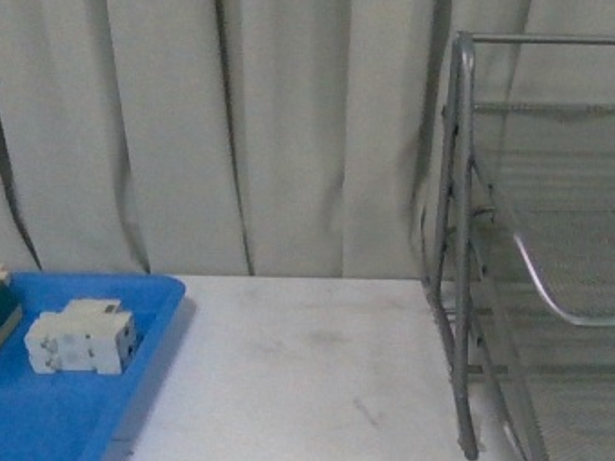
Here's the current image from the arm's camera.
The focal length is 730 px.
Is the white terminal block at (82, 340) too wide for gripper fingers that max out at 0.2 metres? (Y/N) N
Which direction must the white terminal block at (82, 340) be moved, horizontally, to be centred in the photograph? right
